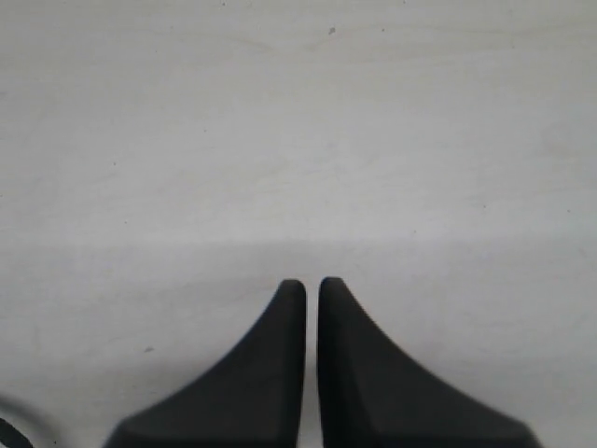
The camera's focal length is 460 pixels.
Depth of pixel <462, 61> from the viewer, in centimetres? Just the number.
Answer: 24.7
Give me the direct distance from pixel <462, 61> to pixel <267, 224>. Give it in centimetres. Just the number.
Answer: 13.6
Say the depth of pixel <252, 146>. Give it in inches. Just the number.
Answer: 9.2
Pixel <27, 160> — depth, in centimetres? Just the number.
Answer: 22.7
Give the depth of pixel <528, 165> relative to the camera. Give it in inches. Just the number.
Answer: 9.5
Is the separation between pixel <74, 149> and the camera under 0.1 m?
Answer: no
